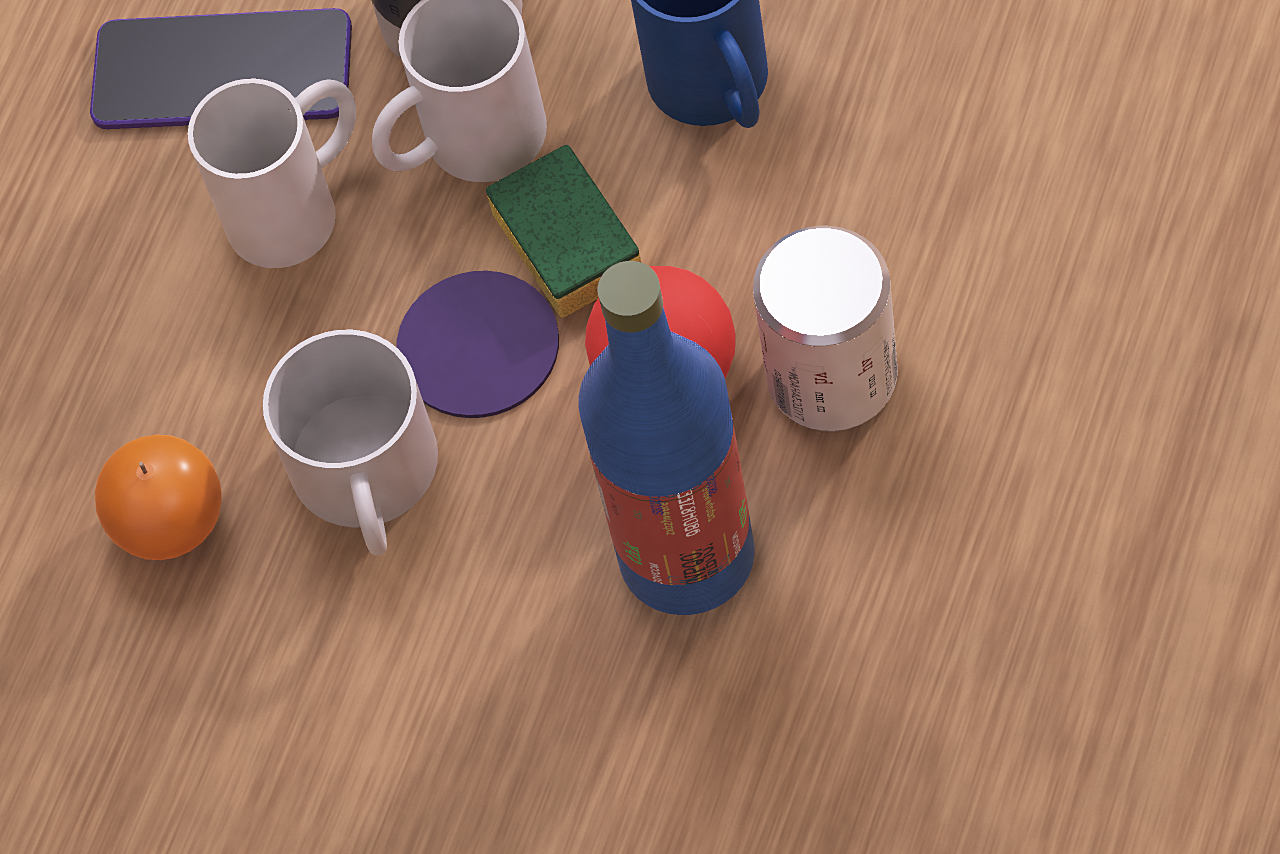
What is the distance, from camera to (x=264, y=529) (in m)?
1.988

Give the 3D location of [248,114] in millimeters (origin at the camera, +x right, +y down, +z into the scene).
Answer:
(-225, -180, 2031)

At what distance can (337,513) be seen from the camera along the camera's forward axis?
1.970 m

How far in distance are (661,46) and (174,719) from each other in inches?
18.46

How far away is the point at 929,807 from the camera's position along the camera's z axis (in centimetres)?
187.3

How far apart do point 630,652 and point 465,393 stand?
188 mm

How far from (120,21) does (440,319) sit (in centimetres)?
29.5

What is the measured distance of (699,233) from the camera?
2.046 m

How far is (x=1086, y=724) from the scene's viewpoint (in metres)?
1.885

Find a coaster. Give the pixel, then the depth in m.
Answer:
[479,343], 2.024 m

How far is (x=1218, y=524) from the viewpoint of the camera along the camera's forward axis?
6.330 ft

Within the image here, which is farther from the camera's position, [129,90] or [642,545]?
[129,90]

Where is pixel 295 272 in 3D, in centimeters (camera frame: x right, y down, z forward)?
(-20.1, -9.0, 206.3)

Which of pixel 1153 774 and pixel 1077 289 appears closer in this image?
pixel 1153 774

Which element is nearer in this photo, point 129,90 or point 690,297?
point 690,297

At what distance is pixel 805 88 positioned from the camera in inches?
82.03

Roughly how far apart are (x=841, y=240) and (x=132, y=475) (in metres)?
0.409

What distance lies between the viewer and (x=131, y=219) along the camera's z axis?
6.860 feet
